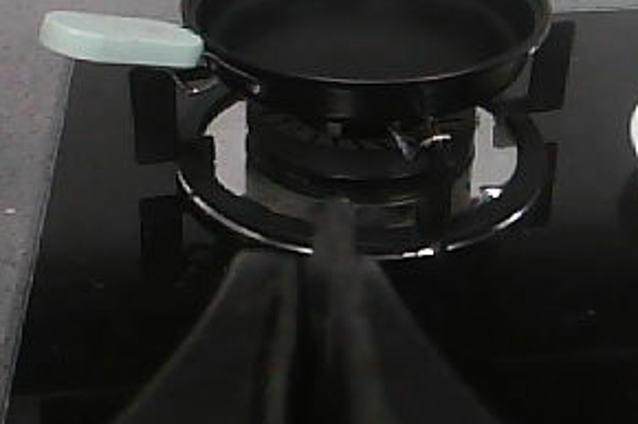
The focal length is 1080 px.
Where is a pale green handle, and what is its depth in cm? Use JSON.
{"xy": [86, 36], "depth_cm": 38.6}
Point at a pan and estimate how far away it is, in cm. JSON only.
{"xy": [350, 29], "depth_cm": 53.3}
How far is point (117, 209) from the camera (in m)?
0.491
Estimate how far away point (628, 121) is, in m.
0.573
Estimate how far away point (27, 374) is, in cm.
39.3
